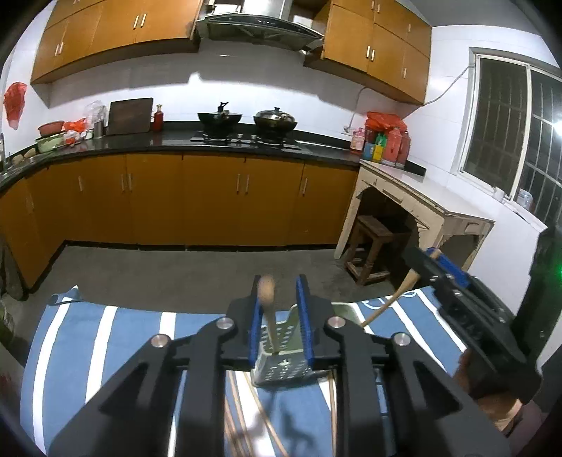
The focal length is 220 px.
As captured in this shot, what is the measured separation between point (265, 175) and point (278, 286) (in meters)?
0.702

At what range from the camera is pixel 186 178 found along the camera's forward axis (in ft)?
3.912

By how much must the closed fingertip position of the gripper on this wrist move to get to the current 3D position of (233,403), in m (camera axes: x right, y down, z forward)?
(-0.069, 0.225, 0.108)

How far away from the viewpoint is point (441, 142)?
1.374m

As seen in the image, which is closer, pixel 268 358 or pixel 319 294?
pixel 268 358

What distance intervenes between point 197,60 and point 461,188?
233.3 cm

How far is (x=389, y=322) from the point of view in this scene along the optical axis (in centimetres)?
42.7

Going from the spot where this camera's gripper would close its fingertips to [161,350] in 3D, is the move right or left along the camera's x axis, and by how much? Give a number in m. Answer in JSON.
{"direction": "left", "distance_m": 0.041}

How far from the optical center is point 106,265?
113.6cm

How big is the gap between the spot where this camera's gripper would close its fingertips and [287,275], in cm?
134.1

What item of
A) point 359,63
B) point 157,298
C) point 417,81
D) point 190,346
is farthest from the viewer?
point 417,81

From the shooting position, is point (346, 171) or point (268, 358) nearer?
point (268, 358)

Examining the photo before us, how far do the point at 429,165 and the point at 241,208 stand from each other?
1662mm

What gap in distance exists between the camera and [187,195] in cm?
125.0

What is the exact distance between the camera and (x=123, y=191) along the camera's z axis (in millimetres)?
1101

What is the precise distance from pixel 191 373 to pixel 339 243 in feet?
5.490

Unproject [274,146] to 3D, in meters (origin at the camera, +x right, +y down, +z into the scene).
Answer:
(-0.035, -0.531, 1.320)

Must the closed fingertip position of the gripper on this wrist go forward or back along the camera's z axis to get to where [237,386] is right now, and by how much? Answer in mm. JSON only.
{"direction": "forward", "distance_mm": 136}

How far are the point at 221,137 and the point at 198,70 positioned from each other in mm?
698

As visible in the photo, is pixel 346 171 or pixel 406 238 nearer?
pixel 406 238

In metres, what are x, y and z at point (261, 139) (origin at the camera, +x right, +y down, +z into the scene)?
(-0.127, -0.617, 1.397)

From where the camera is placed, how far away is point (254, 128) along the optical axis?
163.2 cm

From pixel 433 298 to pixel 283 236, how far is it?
1.191 m

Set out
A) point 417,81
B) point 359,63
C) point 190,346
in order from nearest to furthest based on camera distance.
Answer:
point 190,346, point 359,63, point 417,81

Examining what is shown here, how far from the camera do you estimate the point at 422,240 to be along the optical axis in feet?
2.876

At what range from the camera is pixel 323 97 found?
1.631 m

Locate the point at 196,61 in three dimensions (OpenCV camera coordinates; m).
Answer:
(-0.669, -1.333, 1.234)
